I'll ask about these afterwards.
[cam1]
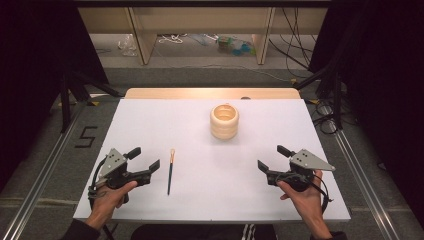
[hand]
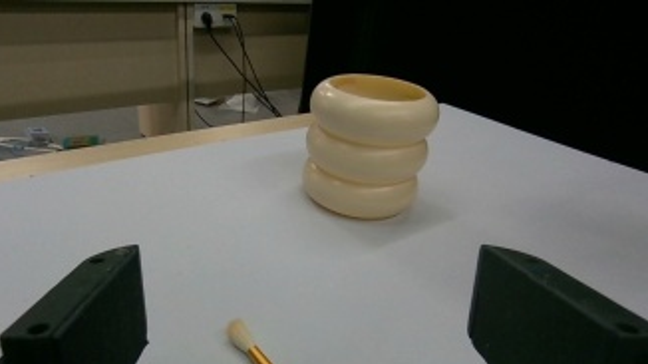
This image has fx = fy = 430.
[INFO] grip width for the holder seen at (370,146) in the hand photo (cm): 10
